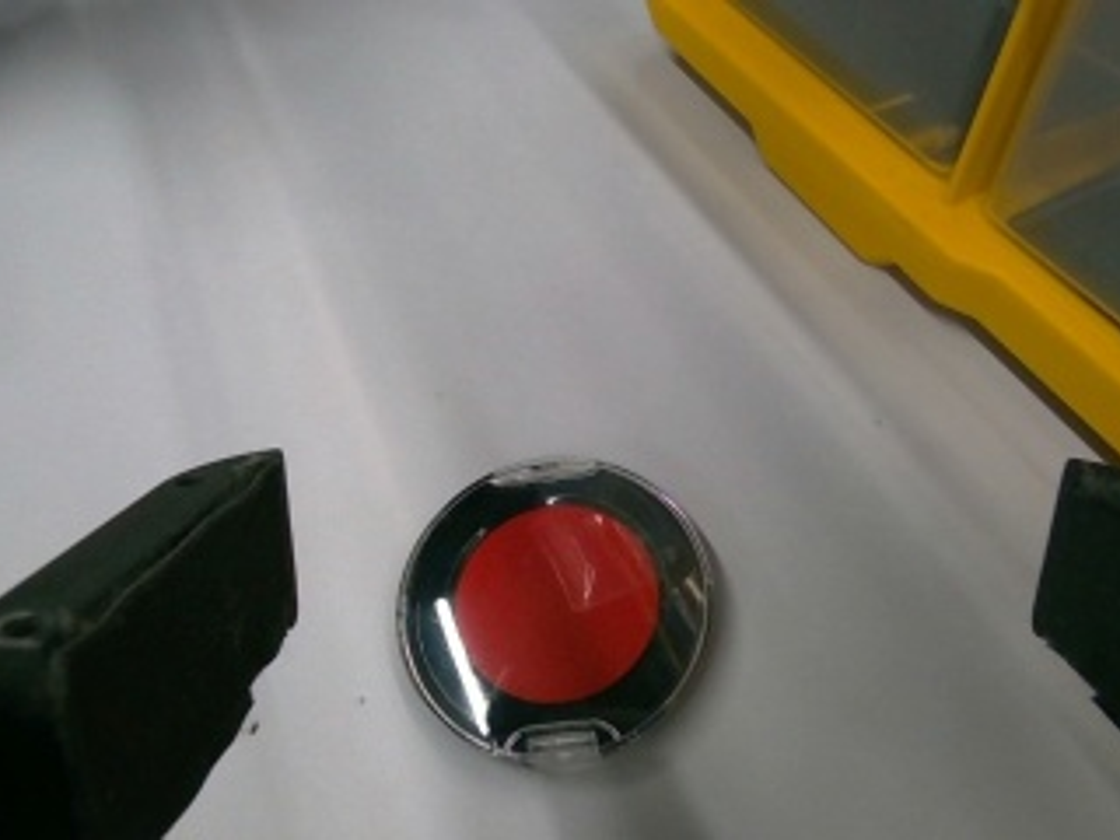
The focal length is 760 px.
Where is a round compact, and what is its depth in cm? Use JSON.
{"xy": [554, 596], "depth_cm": 14.9}
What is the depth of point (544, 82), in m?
0.258
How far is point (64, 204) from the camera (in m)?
0.240
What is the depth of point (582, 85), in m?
0.255
